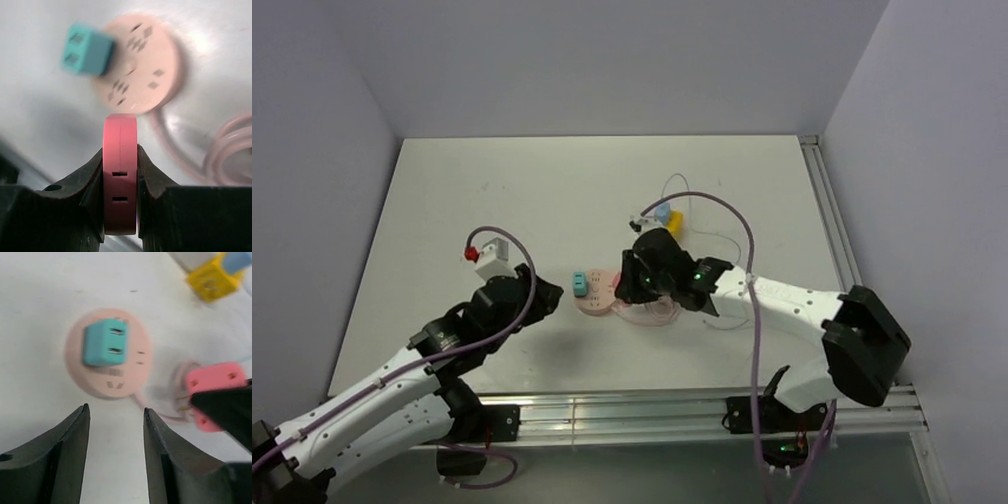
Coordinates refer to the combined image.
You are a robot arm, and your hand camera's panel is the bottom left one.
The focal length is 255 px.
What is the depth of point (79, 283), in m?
0.29
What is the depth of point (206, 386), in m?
0.24
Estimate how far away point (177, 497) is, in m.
0.06
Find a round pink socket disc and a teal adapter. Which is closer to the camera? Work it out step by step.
Round pink socket disc: at (122, 380), depth ≈ 28.9 cm
Teal adapter: at (104, 342), depth ≈ 22.3 cm
Compare the depths: 22.3 < 28.9
Closer to the camera: teal adapter
